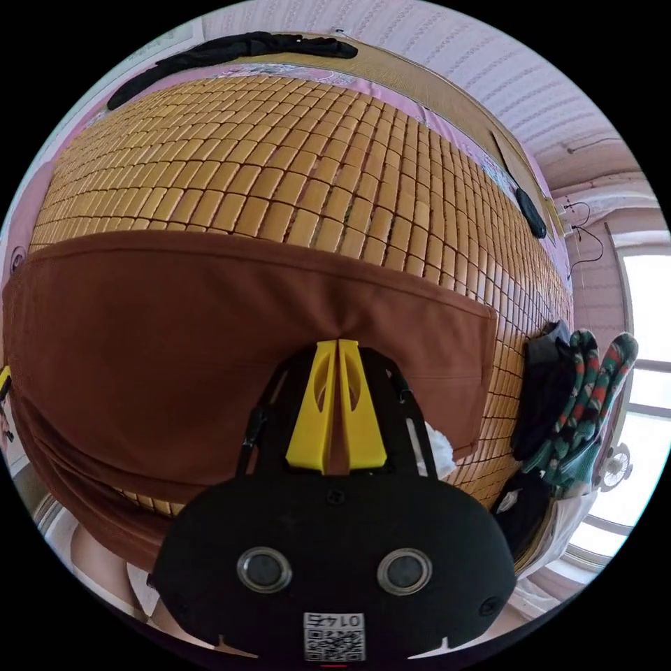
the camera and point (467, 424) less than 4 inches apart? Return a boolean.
false

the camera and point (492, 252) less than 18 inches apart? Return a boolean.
true

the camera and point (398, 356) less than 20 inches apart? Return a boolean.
true

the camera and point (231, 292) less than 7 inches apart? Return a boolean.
true

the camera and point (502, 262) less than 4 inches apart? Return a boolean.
false

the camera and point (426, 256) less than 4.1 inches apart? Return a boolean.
false

